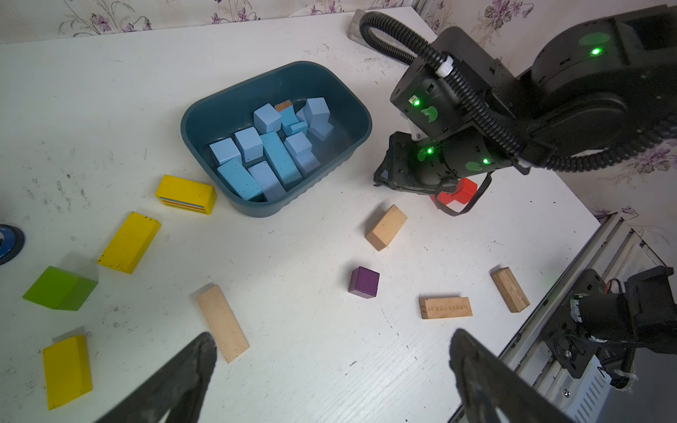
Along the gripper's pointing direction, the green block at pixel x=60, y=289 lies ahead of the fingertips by 10.4 centimeters.
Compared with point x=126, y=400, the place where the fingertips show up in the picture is higher.
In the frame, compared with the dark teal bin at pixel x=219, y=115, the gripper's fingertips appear lower.
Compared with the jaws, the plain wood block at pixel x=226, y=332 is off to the left.
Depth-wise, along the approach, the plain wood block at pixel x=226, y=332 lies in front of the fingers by 11.0 centimeters.
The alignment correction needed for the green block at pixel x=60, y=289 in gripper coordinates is 25.8 centimeters left and 7.7 centimeters down.
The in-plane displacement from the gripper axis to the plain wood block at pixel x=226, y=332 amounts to 11.6 centimeters left and 14.1 centimeters down.
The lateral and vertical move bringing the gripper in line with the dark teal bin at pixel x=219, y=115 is 16.0 centimeters left and 4.6 centimeters up.
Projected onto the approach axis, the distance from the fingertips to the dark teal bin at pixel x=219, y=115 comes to 29.0 centimeters.
